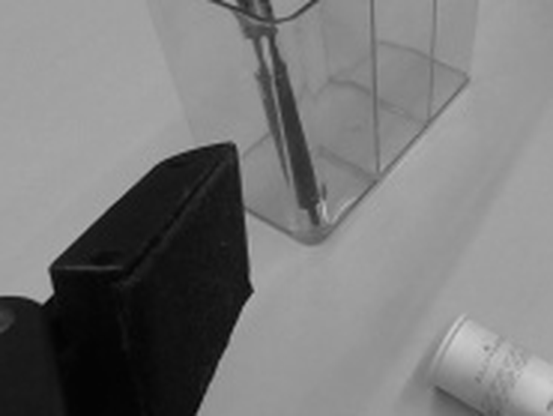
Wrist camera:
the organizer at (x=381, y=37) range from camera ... 22 cm
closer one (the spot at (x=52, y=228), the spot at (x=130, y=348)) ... the spot at (x=130, y=348)
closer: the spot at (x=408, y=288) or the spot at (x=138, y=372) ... the spot at (x=138, y=372)
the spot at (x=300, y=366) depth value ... 23 cm
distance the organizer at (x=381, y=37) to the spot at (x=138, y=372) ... 17 cm
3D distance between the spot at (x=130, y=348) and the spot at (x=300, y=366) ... 15 cm
